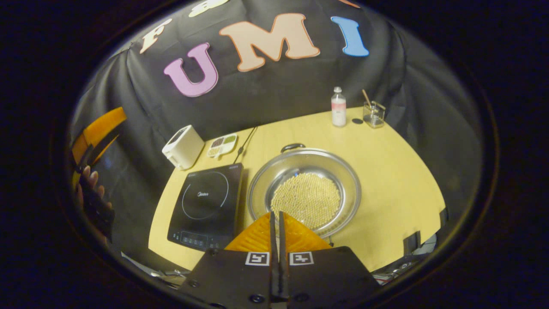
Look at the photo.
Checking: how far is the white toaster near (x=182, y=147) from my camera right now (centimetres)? about 53.7 centimetres
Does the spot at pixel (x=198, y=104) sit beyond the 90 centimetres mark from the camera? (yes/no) no
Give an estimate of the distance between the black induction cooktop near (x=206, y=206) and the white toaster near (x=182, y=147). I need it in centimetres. about 36.9 centimetres
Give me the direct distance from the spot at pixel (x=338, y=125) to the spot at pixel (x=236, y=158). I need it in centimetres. about 45.2 centimetres
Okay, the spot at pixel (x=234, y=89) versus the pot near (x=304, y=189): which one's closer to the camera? the pot near (x=304, y=189)
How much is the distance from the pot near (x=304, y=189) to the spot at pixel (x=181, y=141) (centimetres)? about 57.9 centimetres
